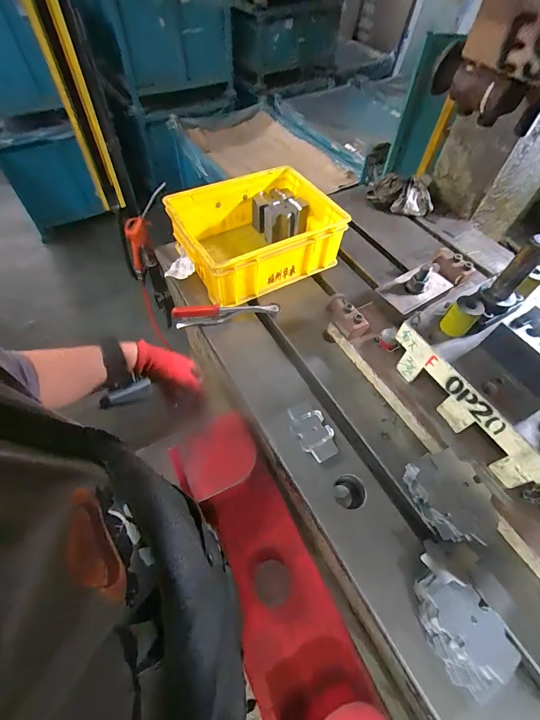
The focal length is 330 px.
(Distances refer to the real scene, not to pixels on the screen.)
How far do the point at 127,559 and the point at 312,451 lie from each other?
352mm

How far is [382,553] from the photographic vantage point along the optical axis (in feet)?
1.59

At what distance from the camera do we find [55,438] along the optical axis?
25.0 centimetres

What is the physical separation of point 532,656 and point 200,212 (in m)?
1.00

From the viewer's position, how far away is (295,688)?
463 millimetres

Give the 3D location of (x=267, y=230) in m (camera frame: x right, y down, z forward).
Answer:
(-0.006, -0.322, 0.818)

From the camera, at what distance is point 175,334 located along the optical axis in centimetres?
110.1

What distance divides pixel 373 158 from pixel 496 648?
1.87 metres

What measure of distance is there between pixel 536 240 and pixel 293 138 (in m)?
2.29

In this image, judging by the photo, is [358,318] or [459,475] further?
[358,318]

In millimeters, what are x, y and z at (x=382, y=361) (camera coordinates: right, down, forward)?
(214, 3, 625)

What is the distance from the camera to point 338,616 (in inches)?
19.46

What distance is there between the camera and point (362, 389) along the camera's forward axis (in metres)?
0.62

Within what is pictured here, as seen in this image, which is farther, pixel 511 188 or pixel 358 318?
pixel 511 188

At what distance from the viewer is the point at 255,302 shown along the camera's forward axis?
0.72 metres

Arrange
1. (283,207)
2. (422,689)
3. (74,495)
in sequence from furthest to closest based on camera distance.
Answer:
(283,207)
(422,689)
(74,495)

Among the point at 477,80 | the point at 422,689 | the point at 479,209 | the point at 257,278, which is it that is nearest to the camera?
the point at 477,80

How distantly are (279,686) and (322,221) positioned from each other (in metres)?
0.88

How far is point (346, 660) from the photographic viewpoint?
0.47 m

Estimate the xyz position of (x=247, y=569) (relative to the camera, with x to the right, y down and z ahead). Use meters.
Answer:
(-0.037, 0.348, 0.546)

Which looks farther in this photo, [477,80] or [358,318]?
[358,318]

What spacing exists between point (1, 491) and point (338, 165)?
2458 mm

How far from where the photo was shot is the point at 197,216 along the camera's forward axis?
2.739 ft
